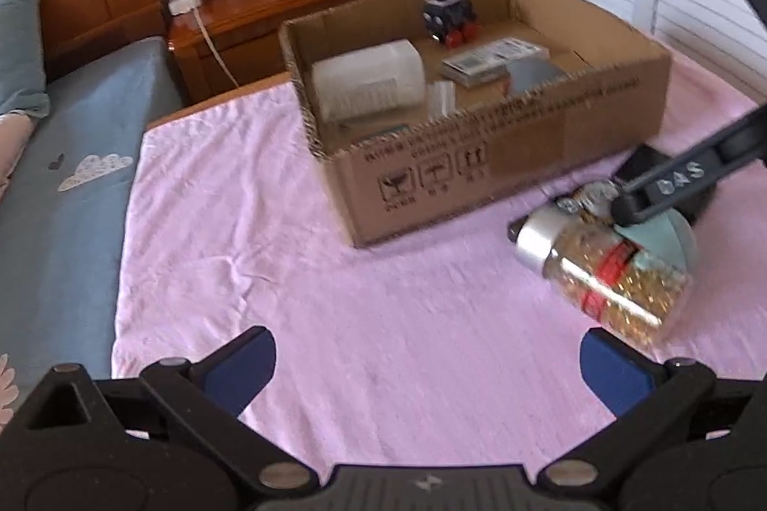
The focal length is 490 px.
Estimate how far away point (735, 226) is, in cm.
27.9
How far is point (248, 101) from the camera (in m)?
0.454
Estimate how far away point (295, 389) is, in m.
0.240
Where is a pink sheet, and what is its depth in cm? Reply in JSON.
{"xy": [424, 348], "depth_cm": 25.0}
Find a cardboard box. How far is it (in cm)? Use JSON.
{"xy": [395, 183], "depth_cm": 27.7}
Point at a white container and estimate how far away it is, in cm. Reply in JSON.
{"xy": [373, 80], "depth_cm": 34.6}
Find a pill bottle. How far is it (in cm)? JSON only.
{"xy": [624, 286], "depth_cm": 21.6}
